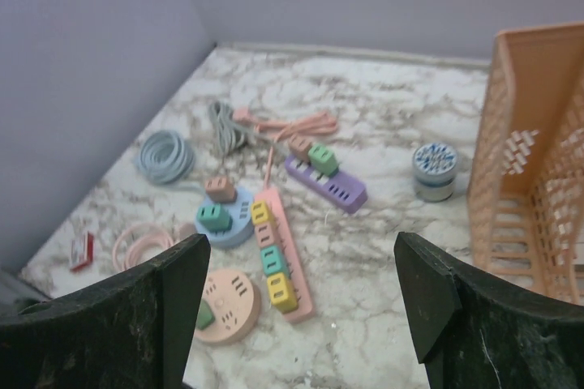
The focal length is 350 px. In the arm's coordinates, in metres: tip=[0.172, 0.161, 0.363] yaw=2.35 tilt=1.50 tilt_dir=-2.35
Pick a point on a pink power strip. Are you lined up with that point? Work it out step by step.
Pink power strip: pixel (295, 316)
Spot straight below the gripper: (377, 374)
Gap right in the image: about -0.099 m
Gap up in the image: about 0.072 m
Image right, in the arm's axes = (cos(yaw), sin(yaw)) = (cos(2.35), sin(2.35)) = (-0.703, 0.711)
Image up, in the arm's axes = (-sin(yaw), cos(yaw)) = (-0.711, -0.703)
Move = gap right * image right + gap up * image up = -0.099 * (-0.703, 0.711) + 0.072 * (-0.711, -0.703) = (0.018, -0.121) m
Target = tip + move = (0.172, 0.161) + (0.018, -0.121) = (0.190, 0.040) m
Distance to move = sqrt(0.018^2 + (-0.121)^2) = 0.122 m
Lined up (within 0.02 m)? 0.122 >= 0.02, so no
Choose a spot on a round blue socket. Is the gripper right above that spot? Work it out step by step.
Round blue socket: pixel (224, 239)
Spot straight below the gripper: (377, 374)
Gap right in the image: about -0.223 m
Gap up in the image: about 0.204 m
Image right, in the arm's axes = (cos(yaw), sin(yaw)) = (cos(2.35), sin(2.35)) = (-0.703, 0.711)
Image up, in the arm's axes = (-sin(yaw), cos(yaw)) = (-0.711, -0.703)
Move = gap right * image right + gap up * image up = -0.223 * (-0.703, 0.711) + 0.204 * (-0.711, -0.703) = (0.012, -0.302) m
Target = tip + move = (0.172, 0.161) + (0.012, -0.302) = (0.184, -0.141) m
Distance to move = sqrt(0.012^2 + (-0.302)^2) = 0.302 m
Lined up (within 0.02 m)? 0.302 >= 0.02, so no
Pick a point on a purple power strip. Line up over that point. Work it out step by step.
Purple power strip: pixel (341, 188)
Spot straight below the gripper: (377, 374)
Gap right in the image: about -0.026 m
Gap up in the image: about 0.268 m
Image right, in the arm's axes = (cos(yaw), sin(yaw)) = (cos(2.35), sin(2.35)) = (-0.703, 0.711)
Image up, in the arm's axes = (-sin(yaw), cos(yaw)) = (-0.711, -0.703)
Move = gap right * image right + gap up * image up = -0.026 * (-0.703, 0.711) + 0.268 * (-0.711, -0.703) = (-0.172, -0.207) m
Target = tip + move = (0.172, 0.161) + (-0.172, -0.207) = (0.000, -0.046) m
Distance to move = sqrt((-0.172)^2 + (-0.207)^2) = 0.269 m
Lined up before moving (within 0.02 m)? 0.269 >= 0.02, so no
